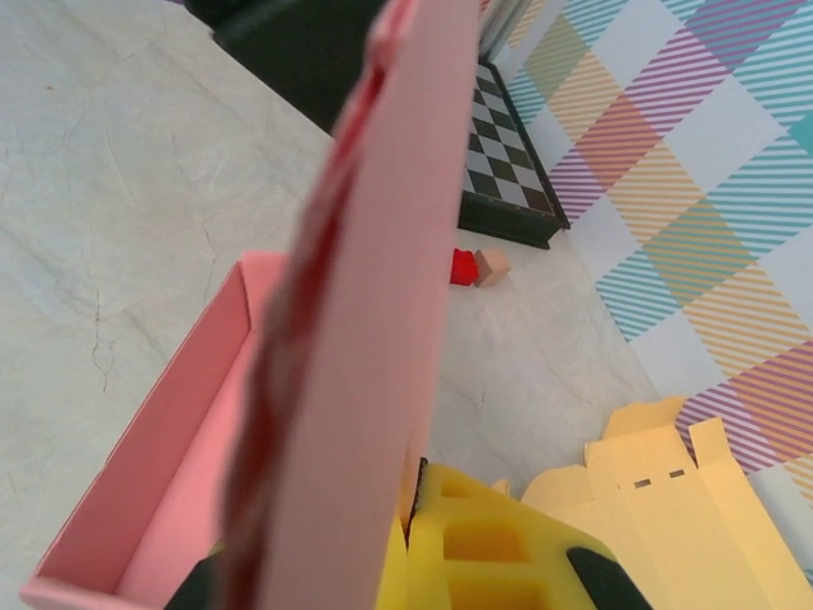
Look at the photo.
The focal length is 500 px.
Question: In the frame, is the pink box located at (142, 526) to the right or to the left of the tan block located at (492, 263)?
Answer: left

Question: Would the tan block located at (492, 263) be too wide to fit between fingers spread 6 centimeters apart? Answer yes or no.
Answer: no

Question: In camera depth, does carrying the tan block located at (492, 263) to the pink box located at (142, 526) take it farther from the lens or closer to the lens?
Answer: closer

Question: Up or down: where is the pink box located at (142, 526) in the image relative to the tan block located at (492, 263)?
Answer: down

